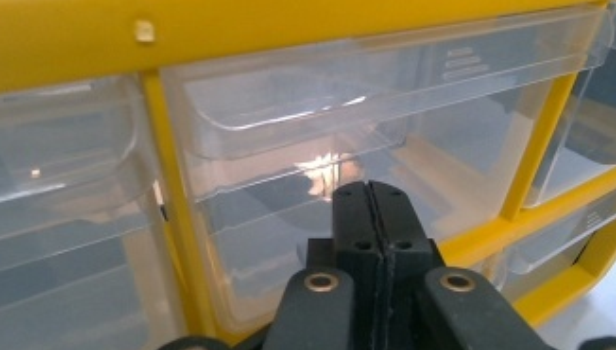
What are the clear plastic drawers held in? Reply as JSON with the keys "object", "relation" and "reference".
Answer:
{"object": "clear plastic drawers", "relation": "in", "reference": "yellow frame"}
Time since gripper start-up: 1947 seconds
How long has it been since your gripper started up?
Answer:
It has been 1947 seconds since my gripper started up.
What's the z-distance of point (433,4) from the camera, in centimetres?
Answer:
8.2
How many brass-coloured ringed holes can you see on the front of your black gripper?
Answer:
Two
The yellow frame bar near (169,193) vs point (573,142): is the first one nearer the camera?
Answer:
Yes.
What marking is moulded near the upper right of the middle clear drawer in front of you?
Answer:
It has a set of short, parallel raised lines.
